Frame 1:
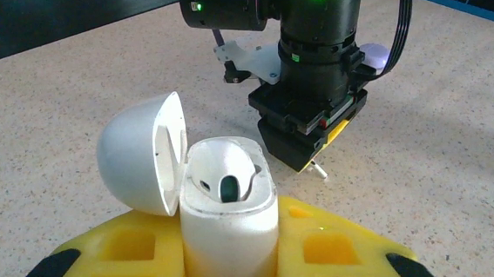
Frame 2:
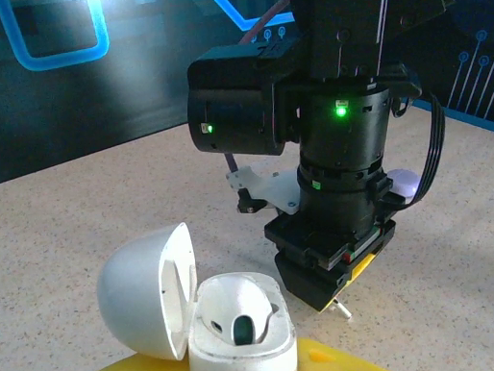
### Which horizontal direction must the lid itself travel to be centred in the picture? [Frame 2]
Right

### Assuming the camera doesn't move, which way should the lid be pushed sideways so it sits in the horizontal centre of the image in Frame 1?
Right

